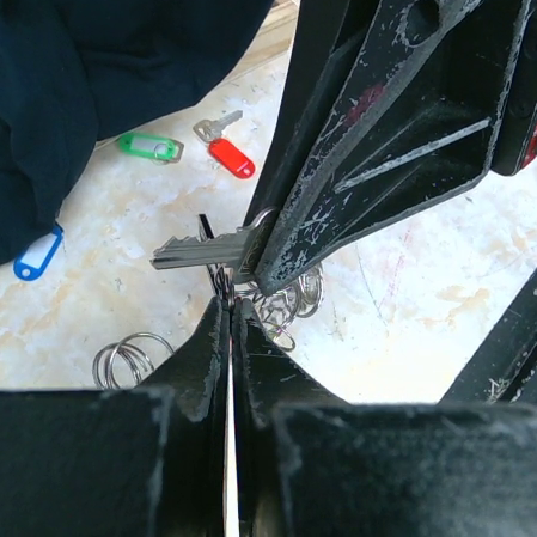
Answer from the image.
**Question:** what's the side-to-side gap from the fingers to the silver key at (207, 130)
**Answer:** left: 25 millimetres

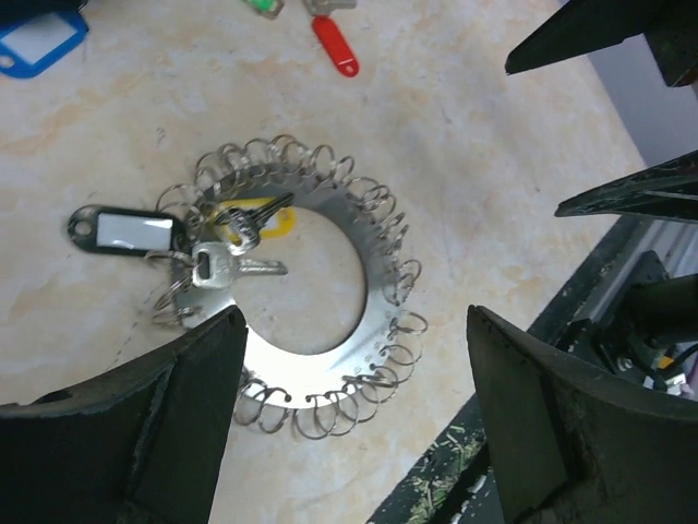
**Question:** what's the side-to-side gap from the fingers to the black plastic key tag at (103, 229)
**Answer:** left: 114 millimetres

